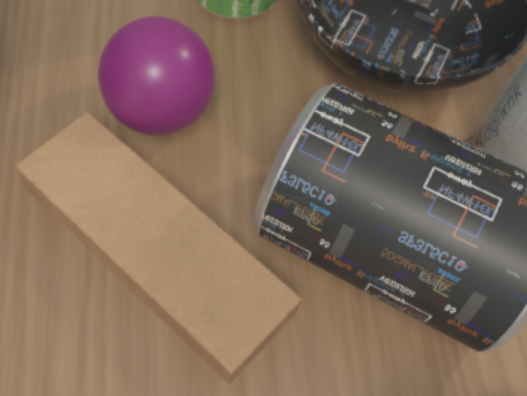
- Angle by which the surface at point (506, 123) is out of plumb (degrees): 0°
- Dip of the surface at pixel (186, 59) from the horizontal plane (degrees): 37°
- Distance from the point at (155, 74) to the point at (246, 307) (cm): 10.9 cm
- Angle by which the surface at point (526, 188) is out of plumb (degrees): 69°
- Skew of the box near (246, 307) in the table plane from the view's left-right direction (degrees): 42°
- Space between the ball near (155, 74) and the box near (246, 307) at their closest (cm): 0.7 cm
